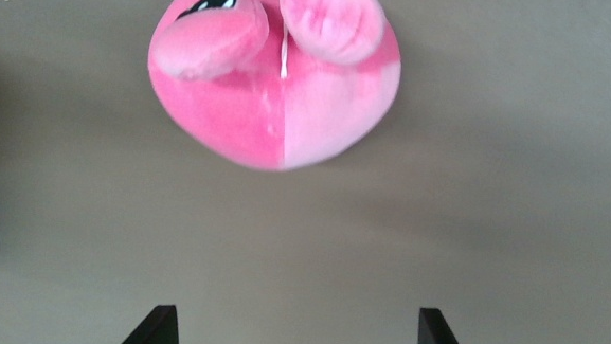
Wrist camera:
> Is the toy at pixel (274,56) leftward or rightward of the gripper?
left
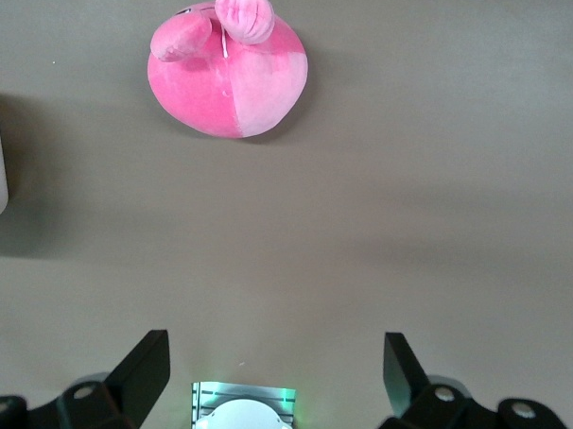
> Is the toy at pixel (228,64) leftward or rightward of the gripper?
left
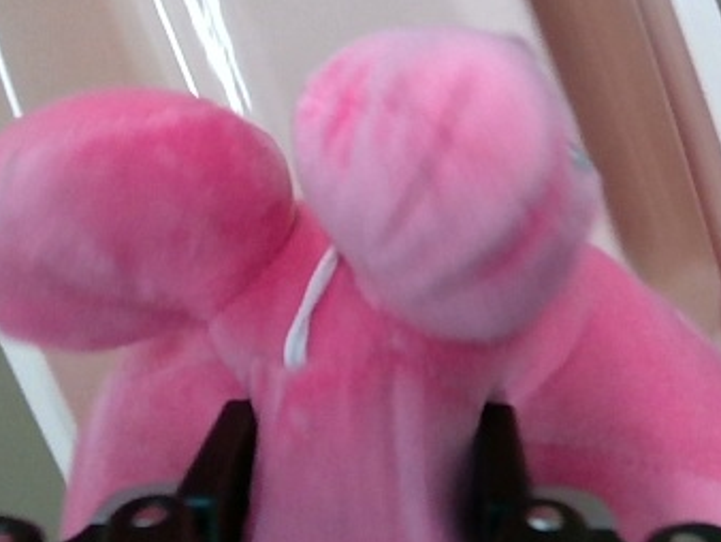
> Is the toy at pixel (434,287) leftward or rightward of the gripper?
right
